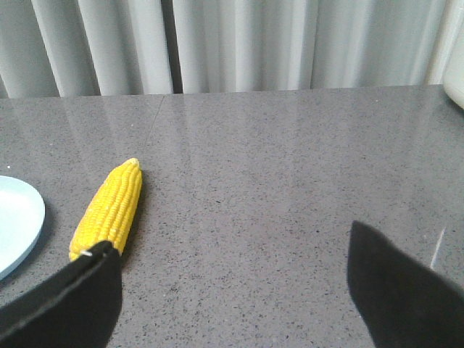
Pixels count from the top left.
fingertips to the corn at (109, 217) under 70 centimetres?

Yes

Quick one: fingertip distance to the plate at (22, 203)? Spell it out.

Forty-one centimetres

